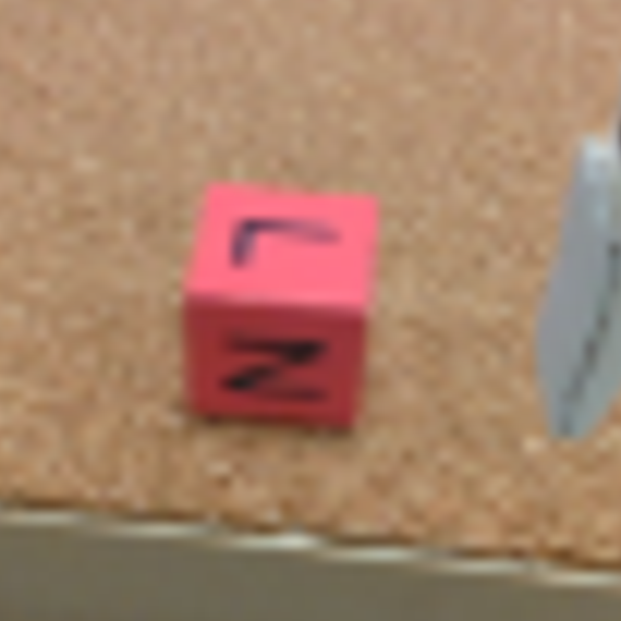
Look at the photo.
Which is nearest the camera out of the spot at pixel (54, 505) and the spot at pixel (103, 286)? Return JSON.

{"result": "spot at pixel (54, 505)"}

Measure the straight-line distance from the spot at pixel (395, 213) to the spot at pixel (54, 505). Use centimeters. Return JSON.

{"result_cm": 11.7}

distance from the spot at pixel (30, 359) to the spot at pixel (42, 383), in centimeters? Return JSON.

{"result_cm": 0.8}

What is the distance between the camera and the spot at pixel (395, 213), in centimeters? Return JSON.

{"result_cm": 31.8}

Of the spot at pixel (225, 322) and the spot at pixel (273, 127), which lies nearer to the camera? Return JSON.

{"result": "spot at pixel (225, 322)"}

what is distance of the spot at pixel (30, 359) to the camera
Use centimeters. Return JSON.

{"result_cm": 27.5}

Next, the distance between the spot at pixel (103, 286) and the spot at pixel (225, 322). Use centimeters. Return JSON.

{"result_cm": 5.8}

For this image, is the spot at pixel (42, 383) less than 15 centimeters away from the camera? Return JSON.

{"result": false}

